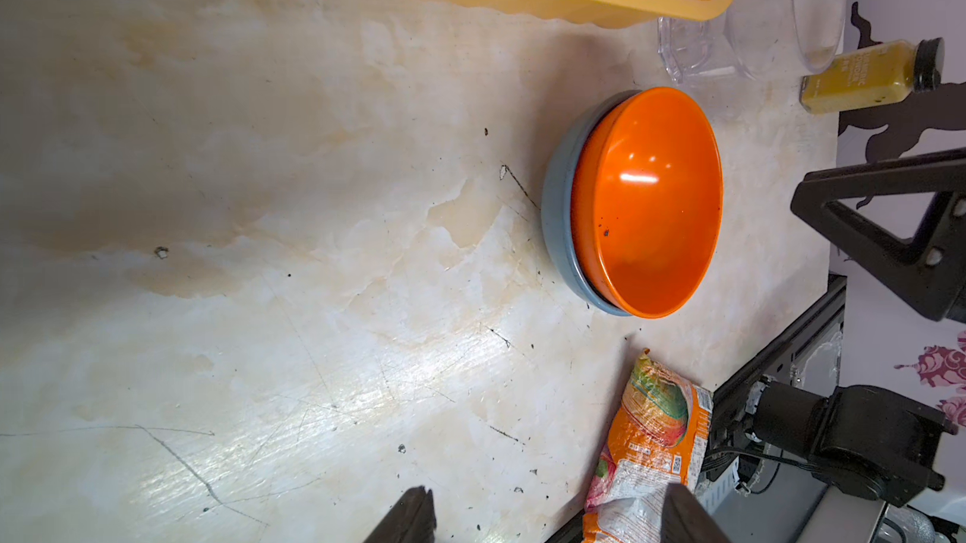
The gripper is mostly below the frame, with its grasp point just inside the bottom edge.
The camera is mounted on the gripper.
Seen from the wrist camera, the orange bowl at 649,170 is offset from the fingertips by 72 mm right.
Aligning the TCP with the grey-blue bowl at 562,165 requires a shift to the right.
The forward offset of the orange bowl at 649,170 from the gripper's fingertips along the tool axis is 192 mm.
